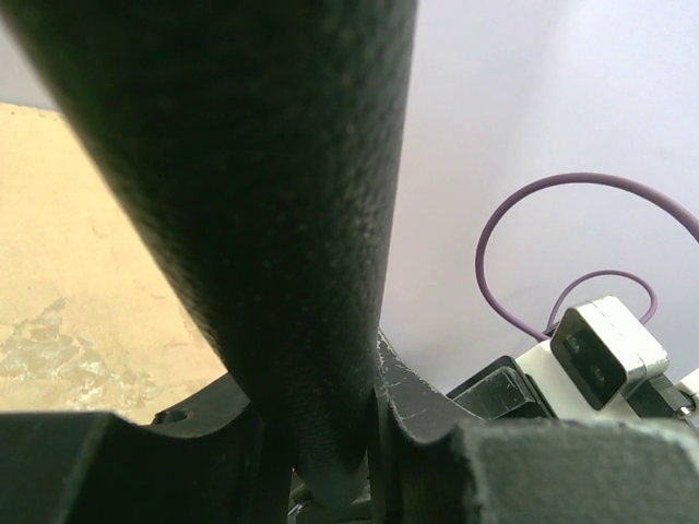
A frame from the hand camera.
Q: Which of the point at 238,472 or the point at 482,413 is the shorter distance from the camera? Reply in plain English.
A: That would be the point at 238,472.
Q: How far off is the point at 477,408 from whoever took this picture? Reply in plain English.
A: Depth: 21.3 centimeters.
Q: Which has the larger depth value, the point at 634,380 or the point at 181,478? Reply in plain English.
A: The farther one is the point at 634,380.
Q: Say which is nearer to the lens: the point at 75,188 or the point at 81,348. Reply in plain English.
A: The point at 81,348 is the nearer one.
